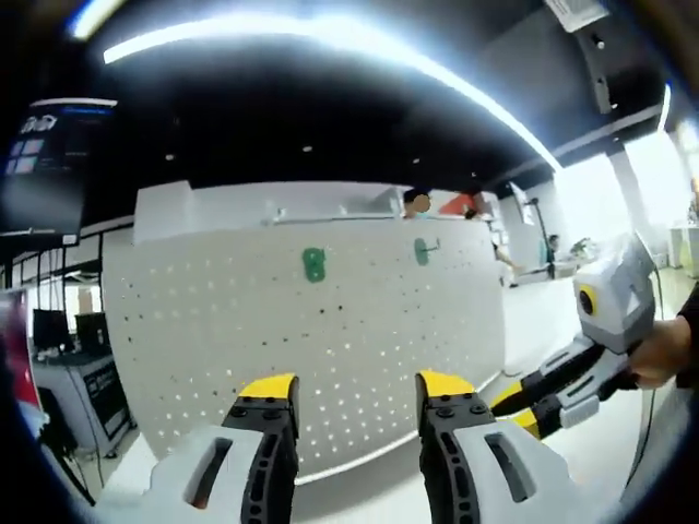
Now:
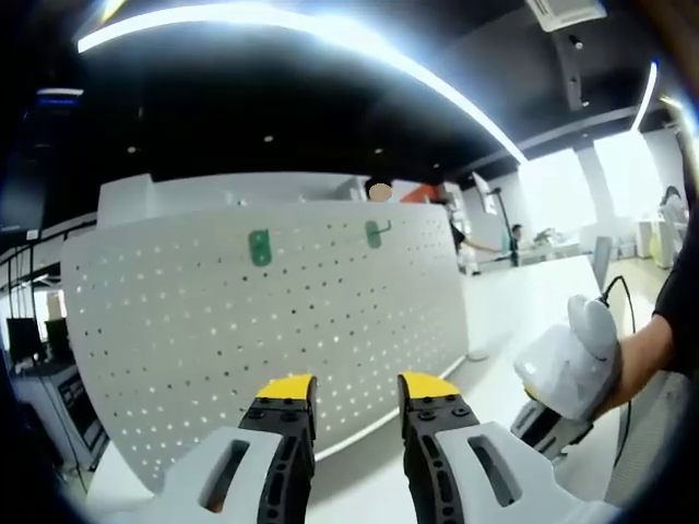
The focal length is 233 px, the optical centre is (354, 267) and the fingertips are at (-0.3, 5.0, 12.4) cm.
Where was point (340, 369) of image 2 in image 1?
[384, 382]
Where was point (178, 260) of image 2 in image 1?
[230, 274]
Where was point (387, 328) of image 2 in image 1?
[430, 343]
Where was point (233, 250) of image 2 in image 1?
[287, 267]
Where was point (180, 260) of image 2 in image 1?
[233, 274]
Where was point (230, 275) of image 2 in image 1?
[284, 290]
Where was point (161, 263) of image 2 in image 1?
[212, 276]
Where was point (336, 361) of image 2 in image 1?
[381, 374]
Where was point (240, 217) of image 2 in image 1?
[294, 235]
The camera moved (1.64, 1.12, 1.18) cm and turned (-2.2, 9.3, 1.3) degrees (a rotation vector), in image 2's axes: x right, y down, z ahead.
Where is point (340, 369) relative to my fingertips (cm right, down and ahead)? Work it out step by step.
Match in image 1: (384, 382)
Lens distortion: small
Without the rotation = (384, 382) rotated by (2.2, -9.3, -1.3) degrees = (348, 370)
Parallax in x = 348 − 340 = 8 px, too small to triangulate
Estimated depth ≈ 30.3 cm
Right of the camera ≈ -1.9 cm
Down from the camera ≈ 14.3 cm
From the fingertips = (right, down, depth) − fingertips = (-1.9, 14.3, 30.3) − (-0.3, 5.0, 12.4) = (-1.6, 9.3, 17.9) cm
Would the fingertips close on that exact spot? no
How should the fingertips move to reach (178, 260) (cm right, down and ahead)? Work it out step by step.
Match in image 1: (230, 274)
Lens distortion: too large to triangulate
Estimated depth ≈ 20.6 cm
Right of the camera ≈ -19.7 cm
Down from the camera ≈ -0.8 cm
From the fingertips = (right, down, depth) − fingertips = (-19.7, -0.8, 20.6) − (-0.3, 5.0, 12.4) = (-19.4, -5.8, 8.2) cm
Would the fingertips close on that exact spot? no
